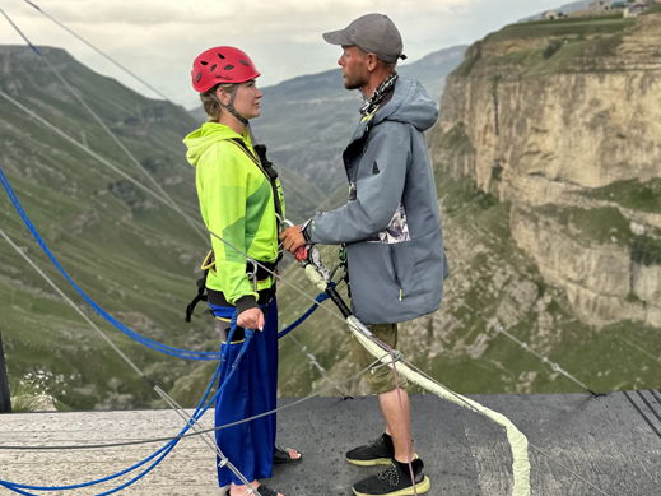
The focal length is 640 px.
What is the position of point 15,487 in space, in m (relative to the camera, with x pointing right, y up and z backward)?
(-1.95, -1.48, -3.95)

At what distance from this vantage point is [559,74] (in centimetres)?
7632

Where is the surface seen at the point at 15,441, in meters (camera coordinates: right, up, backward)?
(-2.55, -1.57, -5.18)

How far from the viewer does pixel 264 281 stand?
4094 millimetres

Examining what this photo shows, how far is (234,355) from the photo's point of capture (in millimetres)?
4139

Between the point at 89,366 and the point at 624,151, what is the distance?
67194mm

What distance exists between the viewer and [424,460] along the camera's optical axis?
190 inches

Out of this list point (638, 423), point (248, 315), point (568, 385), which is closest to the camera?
point (248, 315)

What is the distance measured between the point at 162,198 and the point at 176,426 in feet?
7.07

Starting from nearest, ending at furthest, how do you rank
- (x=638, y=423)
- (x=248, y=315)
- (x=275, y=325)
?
(x=248, y=315), (x=275, y=325), (x=638, y=423)

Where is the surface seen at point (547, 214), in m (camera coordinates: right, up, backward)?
(25.96, 3.97, -77.78)

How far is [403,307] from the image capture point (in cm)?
398

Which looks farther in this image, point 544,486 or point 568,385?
point 568,385

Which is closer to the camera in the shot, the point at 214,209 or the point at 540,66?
the point at 214,209

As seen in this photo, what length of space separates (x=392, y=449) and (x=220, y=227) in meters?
2.21

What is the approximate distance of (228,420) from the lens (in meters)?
4.23

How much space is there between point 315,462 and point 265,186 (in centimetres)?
219

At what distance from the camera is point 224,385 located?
13.4 feet

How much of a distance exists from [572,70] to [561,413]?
77.5 meters

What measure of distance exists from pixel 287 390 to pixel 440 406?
67585mm

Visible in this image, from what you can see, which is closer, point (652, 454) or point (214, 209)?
point (214, 209)

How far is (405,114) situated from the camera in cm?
372

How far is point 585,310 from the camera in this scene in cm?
7403
